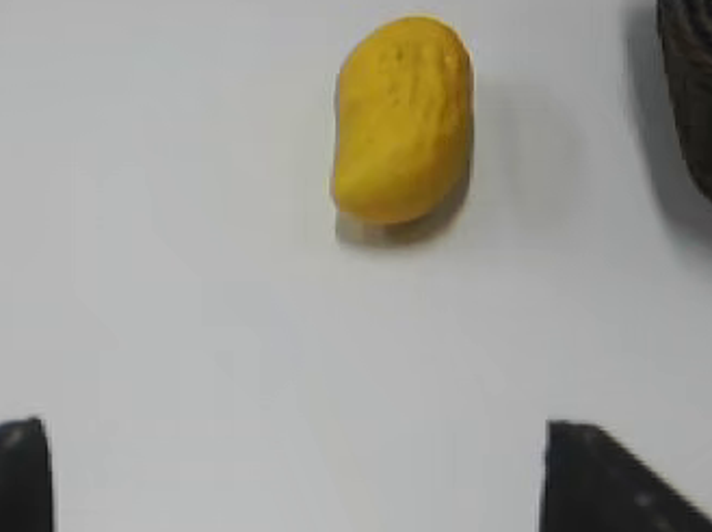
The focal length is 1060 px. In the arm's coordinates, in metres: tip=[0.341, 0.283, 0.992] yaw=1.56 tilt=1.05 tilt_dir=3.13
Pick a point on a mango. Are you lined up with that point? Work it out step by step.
Mango: pixel (401, 120)
Going straight down, the gripper lands: below the picture
Error right in the picture ~ 0.049 m
Error up in the picture ~ 0.261 m
Picture right, in the arm's axes = (cos(yaw), sin(yaw)) = (cos(1.56), sin(1.56)) = (0.011, 1.000)
Picture up, in the arm's axes = (-sin(yaw), cos(yaw)) = (-1.000, 0.011)
Move = error right * picture right + error up * picture up = 0.049 * (0.011, 1.000) + 0.261 * (-1.000, 0.011) = (-0.260, 0.052) m
Goal = tip + move = (0.341, 0.283) + (-0.260, 0.052) = (0.081, 0.335) m
Length of the move = sqrt((-0.260)**2 + 0.052**2) = 0.265 m
Lined up (within 0.02 m)? 0.265 >= 0.02, so no
